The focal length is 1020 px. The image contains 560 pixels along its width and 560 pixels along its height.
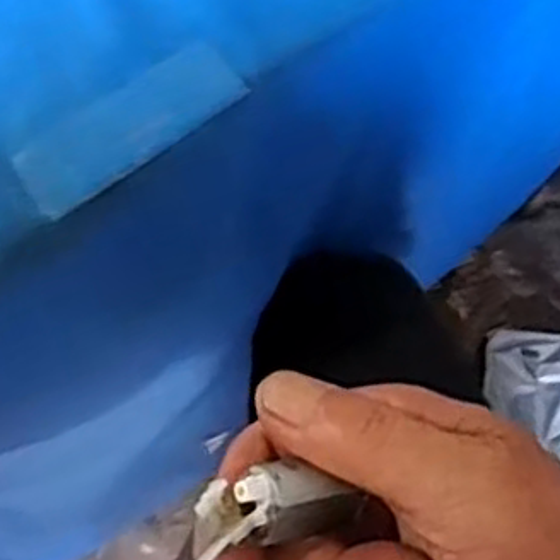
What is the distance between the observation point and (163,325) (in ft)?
2.03

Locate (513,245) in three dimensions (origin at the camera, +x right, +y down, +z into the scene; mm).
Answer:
(252, -39, 1094)

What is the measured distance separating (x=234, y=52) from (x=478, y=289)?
0.66 metres

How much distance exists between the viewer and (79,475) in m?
0.70

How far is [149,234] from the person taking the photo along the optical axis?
530 mm

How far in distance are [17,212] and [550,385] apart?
28.05 inches

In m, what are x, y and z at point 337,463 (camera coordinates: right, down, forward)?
(0.015, 0.048, 0.270)

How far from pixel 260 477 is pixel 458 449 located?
5.1 centimetres

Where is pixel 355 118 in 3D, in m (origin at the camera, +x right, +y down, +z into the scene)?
(0.043, -0.091, 0.567)

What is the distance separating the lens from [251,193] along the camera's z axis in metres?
0.56

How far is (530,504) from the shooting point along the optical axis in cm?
25.7

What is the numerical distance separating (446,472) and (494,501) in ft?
0.04

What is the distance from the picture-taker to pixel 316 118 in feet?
1.78

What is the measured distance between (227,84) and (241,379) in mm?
273

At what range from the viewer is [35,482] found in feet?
2.25

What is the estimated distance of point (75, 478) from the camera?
70.5cm

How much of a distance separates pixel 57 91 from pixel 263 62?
10.1 cm

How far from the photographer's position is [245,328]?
27.01 inches
